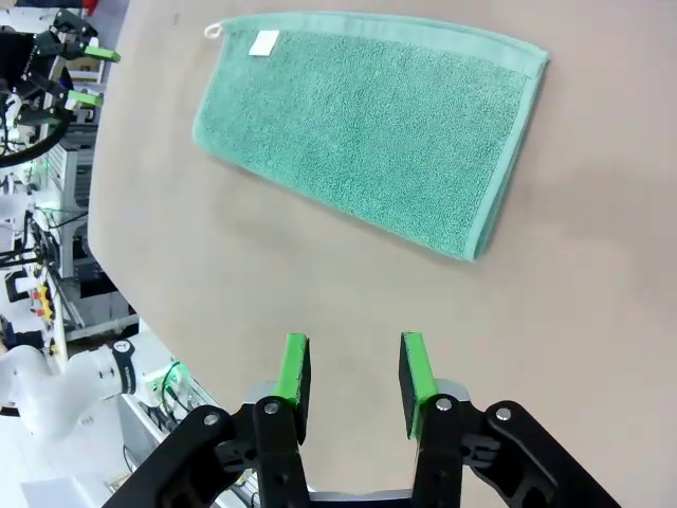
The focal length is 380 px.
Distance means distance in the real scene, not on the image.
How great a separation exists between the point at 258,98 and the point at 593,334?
0.368m

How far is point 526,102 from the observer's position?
0.751 feet

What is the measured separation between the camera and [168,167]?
1.631 ft

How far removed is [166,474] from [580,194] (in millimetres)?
269

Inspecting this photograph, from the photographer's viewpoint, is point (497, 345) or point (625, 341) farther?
point (497, 345)

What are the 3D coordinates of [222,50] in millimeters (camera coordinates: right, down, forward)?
(-137, -247, 387)

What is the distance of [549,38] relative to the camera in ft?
0.697

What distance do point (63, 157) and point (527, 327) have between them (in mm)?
1755

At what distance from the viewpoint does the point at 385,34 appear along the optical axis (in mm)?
285

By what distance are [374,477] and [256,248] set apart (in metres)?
0.274

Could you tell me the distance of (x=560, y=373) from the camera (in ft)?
0.791

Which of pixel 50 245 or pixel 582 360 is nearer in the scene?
pixel 582 360

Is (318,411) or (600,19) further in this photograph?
(318,411)

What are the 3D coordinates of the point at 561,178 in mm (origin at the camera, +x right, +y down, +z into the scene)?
(152, -57, 228)

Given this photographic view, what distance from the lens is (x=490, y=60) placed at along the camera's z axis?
0.786 feet

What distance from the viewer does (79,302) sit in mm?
2043

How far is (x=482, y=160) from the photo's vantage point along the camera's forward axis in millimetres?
255

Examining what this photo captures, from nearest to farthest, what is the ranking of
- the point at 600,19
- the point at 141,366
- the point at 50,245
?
the point at 600,19 → the point at 141,366 → the point at 50,245

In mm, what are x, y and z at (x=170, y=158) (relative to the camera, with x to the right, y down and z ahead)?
(-238, -146, 492)

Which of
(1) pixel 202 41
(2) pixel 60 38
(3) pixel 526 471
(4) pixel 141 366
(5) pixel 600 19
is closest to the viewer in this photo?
(3) pixel 526 471

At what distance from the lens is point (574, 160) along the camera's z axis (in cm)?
22.0

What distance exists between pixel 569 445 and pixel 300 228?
307 millimetres
